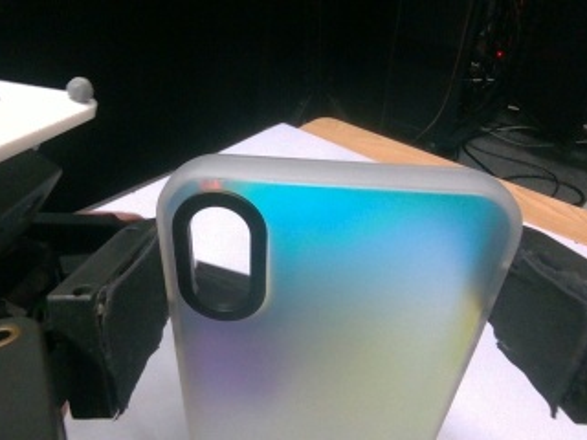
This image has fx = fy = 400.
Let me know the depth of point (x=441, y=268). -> 0.08 metres
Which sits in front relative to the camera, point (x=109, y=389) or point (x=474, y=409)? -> point (x=109, y=389)
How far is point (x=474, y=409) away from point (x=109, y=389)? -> 0.26 metres
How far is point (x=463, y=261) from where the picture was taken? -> 0.07 metres
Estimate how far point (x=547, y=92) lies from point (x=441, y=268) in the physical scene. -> 1.93 metres
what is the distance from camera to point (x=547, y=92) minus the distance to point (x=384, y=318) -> 1.56 metres
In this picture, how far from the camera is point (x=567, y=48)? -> 1.50 metres
